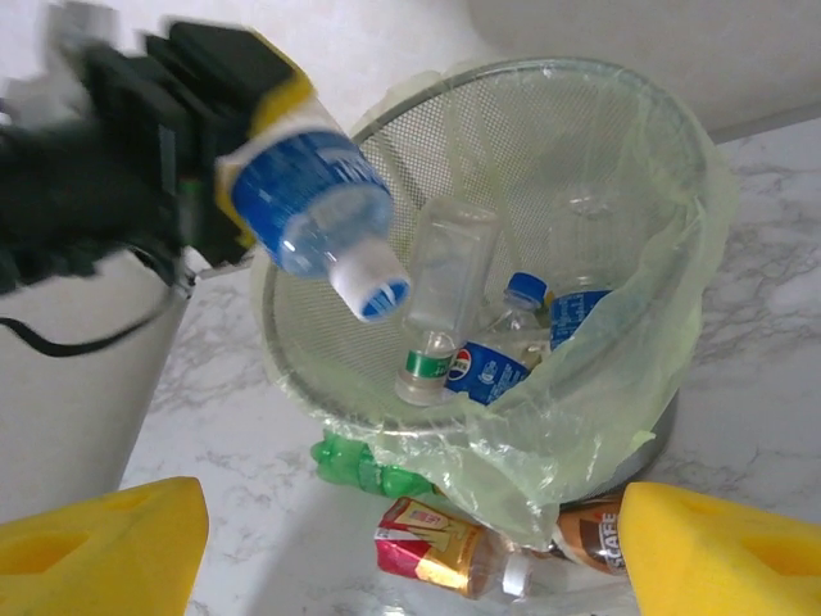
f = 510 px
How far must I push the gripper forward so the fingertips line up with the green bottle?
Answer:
About 12.9 in
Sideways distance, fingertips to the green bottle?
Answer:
Left 2.7 in
